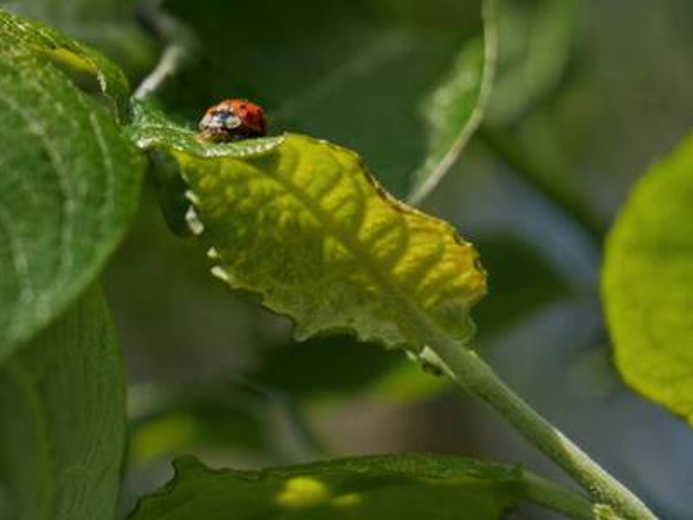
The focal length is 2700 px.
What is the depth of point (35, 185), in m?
0.214
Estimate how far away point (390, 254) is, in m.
0.243
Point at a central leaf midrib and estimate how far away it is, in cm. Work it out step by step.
Location: (361, 260)
Opposite edges: (219, 165), (432, 334)
Size in the image = √((432 − 219)² + (334 − 165)²) = 272 px
True size ≈ 2.5 cm
Distance = focal length × true size / size in the image = 2700 × 2.5 / 272 = 24.8 cm
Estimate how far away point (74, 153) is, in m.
0.219
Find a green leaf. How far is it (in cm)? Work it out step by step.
Location: (322, 238)
Opposite edges: (130, 132), (473, 327)
Size in the image = √((473 − 130)² + (327 − 132)²) = 395 px
True size ≈ 3.5 cm
Distance = focal length × true size / size in the image = 2700 × 3.5 / 395 = 23.9 cm
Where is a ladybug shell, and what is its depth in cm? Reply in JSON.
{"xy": [233, 122], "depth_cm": 25.7}
